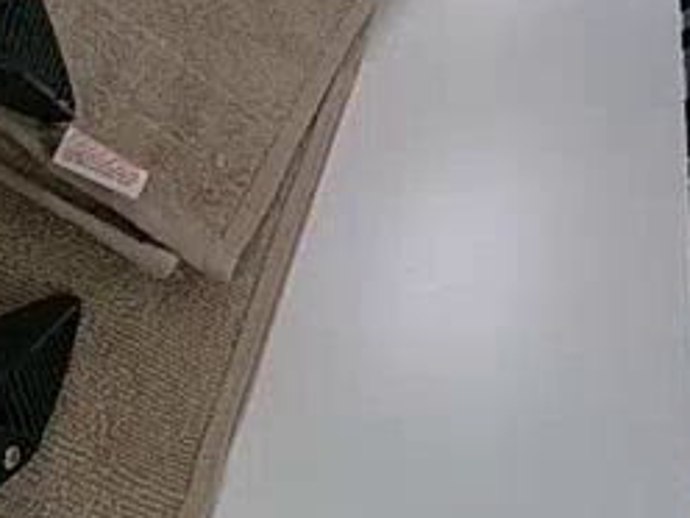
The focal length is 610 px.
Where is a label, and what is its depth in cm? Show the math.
Position in the image: (84, 157)
Edges: (61, 143), (143, 184)
Apparent size = sqrt((143 - 61)**2 + (184 - 143)**2) = 92 px
Real size ~ 2.6 cm
Distance = focal length * real size / apparent size = 610 * 2.6 / 92 = 17.2 cm
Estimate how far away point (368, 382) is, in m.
0.237
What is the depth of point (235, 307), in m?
0.211
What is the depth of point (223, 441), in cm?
19.3
